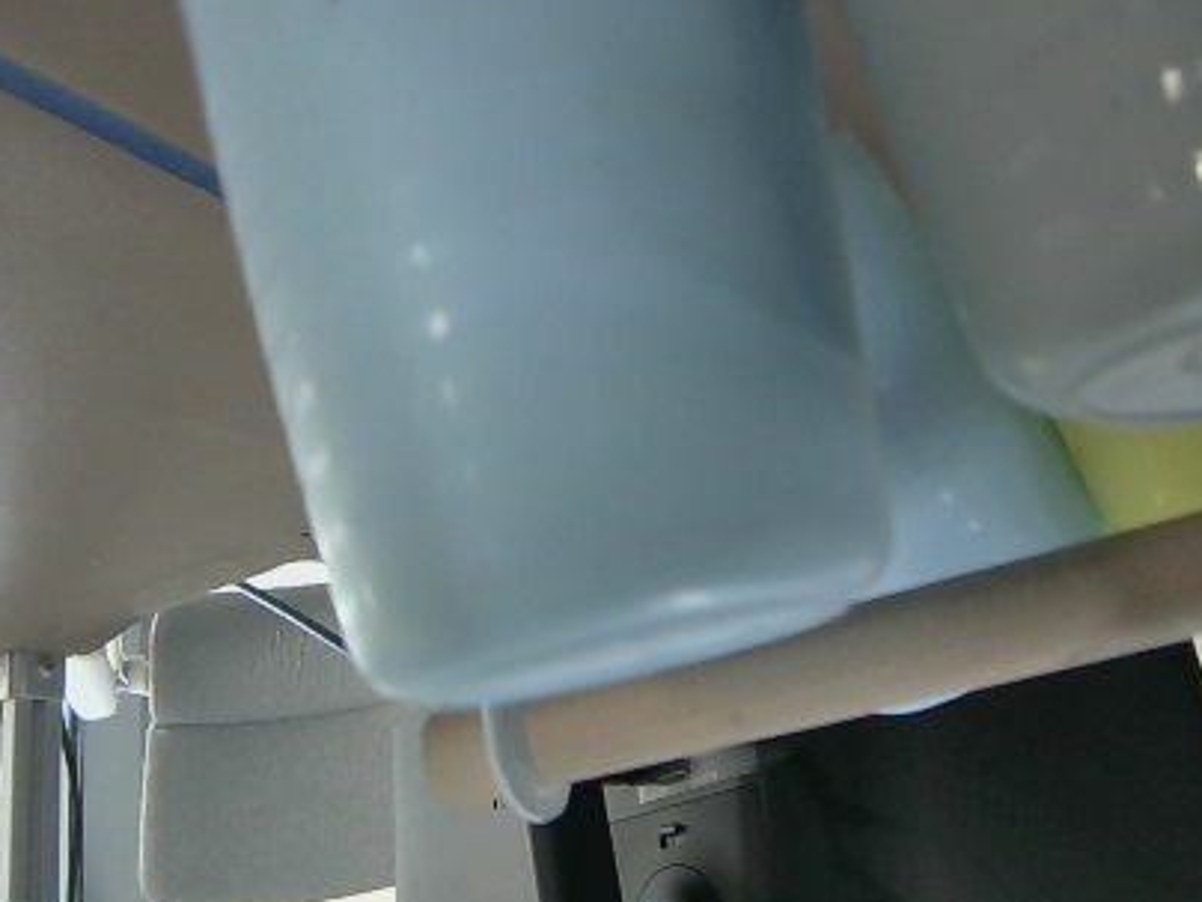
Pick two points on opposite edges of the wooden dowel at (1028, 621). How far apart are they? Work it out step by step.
True span ≈ 1.3 cm
Edge pixels: (1015, 568), (1042, 675)
Span in pixels = √((1042 − 1015)² + (675 − 568)²) = 110 px
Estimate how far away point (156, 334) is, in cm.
43.2
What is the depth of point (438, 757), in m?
0.194
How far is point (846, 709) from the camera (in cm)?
17.4
